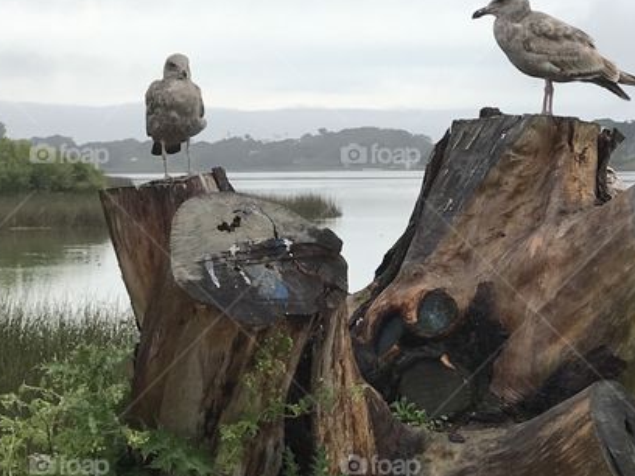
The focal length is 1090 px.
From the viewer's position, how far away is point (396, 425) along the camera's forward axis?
158 inches

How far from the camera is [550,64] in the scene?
5493mm

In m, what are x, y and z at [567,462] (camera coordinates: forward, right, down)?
(3.58, 0.83, 0.75)

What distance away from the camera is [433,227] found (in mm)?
5178

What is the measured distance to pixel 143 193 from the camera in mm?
3418

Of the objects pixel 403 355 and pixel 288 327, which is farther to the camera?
pixel 403 355

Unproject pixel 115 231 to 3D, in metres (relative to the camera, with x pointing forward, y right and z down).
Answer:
(3.57, -0.66, -0.02)

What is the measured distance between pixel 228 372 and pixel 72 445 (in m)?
0.60

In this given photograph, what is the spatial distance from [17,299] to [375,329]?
852 centimetres

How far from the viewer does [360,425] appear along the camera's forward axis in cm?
364

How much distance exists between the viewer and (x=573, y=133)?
500cm

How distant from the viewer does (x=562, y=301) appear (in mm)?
4554

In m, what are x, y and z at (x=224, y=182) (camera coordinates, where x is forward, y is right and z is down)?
(3.59, -0.30, -0.18)

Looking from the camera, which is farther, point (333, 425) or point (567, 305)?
point (567, 305)

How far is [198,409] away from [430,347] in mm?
1771

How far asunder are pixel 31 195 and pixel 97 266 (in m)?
11.6

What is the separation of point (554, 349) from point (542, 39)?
176 cm

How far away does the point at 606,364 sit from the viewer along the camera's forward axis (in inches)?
173

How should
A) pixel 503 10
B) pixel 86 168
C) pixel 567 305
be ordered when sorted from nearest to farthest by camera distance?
pixel 567 305, pixel 503 10, pixel 86 168

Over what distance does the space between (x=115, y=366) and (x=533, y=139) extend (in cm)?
233

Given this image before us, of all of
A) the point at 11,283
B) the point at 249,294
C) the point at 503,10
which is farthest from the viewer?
the point at 11,283

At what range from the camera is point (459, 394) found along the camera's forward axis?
4656 millimetres
